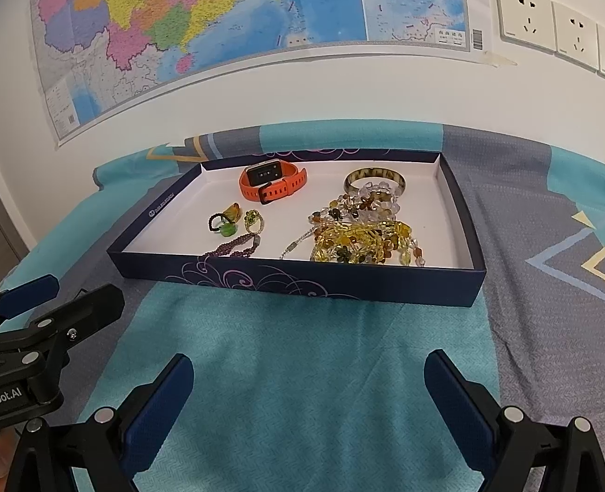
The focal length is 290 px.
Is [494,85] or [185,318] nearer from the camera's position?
[185,318]

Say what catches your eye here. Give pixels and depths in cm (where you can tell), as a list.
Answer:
- shallow dark blue box [468,229]: 17.5 cm
- mottled bangle [374,179]
- orange watch [272,181]
- purple woven bracelet [236,248]

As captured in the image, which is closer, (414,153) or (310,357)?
(310,357)

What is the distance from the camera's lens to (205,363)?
0.503 ft

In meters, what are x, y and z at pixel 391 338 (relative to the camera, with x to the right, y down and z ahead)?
(0.050, 0.051, 0.149)

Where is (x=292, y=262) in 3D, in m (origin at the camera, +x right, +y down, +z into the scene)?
(-0.006, 0.010, 0.166)

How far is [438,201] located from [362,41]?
234 millimetres

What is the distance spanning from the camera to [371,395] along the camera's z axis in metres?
0.12

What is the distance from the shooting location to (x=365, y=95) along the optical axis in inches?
13.36

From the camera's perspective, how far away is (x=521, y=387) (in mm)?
104

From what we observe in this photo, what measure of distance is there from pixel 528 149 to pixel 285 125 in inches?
13.56

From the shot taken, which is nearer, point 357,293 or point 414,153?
point 357,293

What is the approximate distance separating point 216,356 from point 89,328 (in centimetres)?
8.0

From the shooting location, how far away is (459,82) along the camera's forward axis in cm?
28.6

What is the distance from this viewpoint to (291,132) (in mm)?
381

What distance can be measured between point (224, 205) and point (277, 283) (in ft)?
0.51

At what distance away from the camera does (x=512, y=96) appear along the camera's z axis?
0.27 m

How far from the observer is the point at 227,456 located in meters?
0.11
